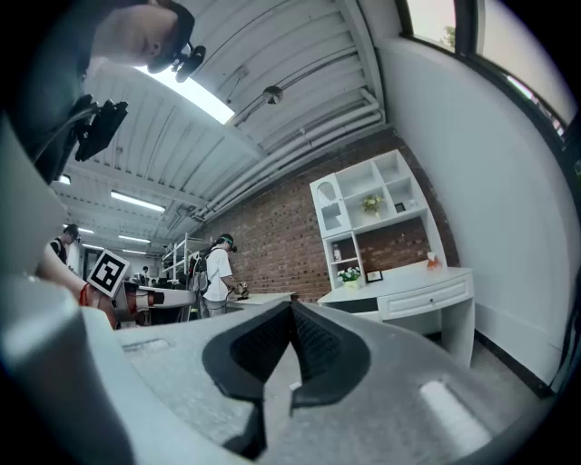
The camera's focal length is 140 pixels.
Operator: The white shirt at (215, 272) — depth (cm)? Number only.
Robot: 131.4
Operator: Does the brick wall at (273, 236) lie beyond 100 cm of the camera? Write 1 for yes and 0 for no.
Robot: 1
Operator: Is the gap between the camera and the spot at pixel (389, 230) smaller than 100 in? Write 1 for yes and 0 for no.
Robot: 1
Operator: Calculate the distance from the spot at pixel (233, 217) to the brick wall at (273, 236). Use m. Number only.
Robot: 1.205
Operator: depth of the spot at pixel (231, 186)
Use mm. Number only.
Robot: 2206
